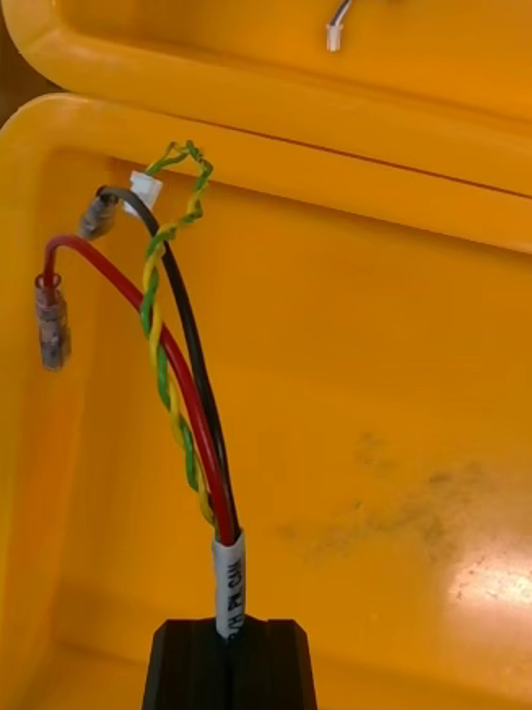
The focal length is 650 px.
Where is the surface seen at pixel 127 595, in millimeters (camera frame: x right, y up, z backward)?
(-71, -122, -329)

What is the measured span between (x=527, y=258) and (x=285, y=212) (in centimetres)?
9.4

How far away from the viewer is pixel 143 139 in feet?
0.58

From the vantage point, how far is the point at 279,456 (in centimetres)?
28.9

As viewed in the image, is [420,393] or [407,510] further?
[407,510]

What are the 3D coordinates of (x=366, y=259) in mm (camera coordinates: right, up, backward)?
(39, 37, -252)

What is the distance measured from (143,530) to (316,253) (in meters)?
0.16

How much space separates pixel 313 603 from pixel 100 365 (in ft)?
0.51

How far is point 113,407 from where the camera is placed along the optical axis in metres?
0.29

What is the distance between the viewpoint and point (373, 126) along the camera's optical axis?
0.17m

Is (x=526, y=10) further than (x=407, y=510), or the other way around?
(x=407, y=510)

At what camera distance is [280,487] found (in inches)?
11.64

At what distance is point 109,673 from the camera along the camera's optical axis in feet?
1.11

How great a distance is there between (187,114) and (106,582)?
9.61 inches

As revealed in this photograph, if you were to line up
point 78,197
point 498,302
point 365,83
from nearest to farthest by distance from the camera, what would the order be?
point 78,197, point 365,83, point 498,302

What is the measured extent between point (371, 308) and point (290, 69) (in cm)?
9.6

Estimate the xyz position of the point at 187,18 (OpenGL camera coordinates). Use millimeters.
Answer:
(-28, 120, -222)

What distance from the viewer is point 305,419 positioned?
281mm

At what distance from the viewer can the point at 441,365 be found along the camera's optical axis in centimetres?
26.7

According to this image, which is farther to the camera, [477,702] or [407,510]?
[477,702]

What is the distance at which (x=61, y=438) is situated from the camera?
284mm

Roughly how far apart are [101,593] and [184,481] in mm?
81

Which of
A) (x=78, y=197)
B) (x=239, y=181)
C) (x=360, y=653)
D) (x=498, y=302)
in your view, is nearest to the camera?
(x=239, y=181)
